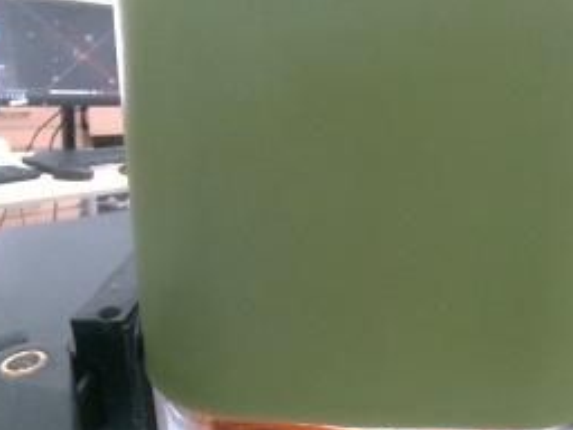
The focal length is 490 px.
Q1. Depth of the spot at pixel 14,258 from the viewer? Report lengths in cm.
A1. 25.5

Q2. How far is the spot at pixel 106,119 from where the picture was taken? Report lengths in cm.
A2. 229.8

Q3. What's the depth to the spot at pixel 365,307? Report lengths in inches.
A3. 2.3

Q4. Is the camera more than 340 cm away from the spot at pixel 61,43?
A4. no

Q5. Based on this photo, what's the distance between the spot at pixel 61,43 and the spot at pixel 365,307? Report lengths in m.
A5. 1.634

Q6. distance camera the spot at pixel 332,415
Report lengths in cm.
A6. 6.3

